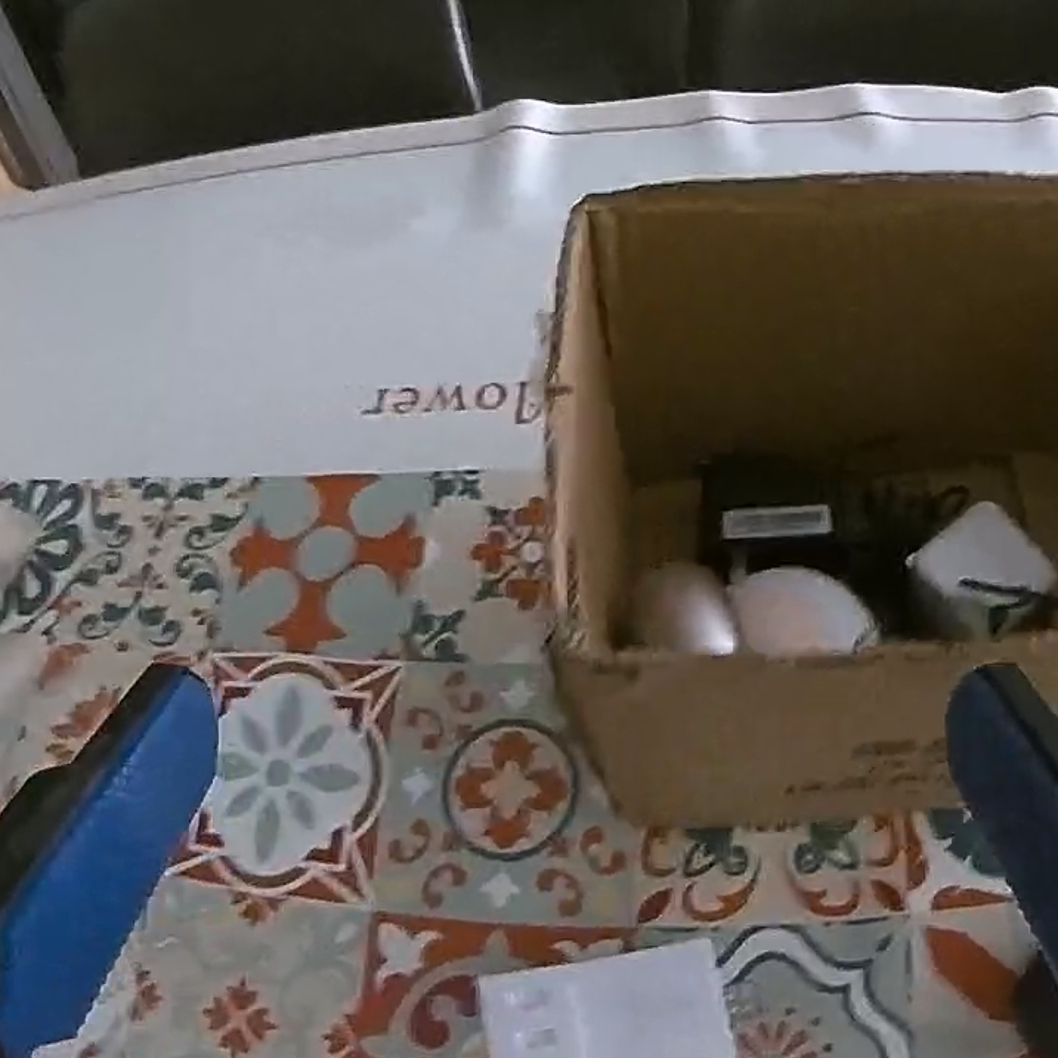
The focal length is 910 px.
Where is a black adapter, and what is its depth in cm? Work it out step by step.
Pixel: (770, 517)
Edge pixels: (699, 516), (843, 514)
Apparent size = √((843 − 699)² + (516 − 514)²) = 144 px
Physical size ≈ 5.2 cm
Depth = focal length × physical size ÷ apparent size = 910 × 5.2 ÷ 144 = 32.9 cm
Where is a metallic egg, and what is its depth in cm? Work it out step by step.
Pixel: (677, 605)
Edge pixels: (636, 608), (729, 608)
Apparent size = 729 − 636 = 93 px
Physical size ≈ 2.6 cm
Depth = focal length × physical size ÷ apparent size = 910 × 2.6 ÷ 93 = 25.4 cm
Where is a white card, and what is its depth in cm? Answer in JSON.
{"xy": [609, 1027], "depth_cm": 23.4}
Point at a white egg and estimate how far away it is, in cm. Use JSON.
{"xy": [795, 611], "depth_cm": 27.0}
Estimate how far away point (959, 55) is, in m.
0.665
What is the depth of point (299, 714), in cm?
33.5
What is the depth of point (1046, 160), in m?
0.490
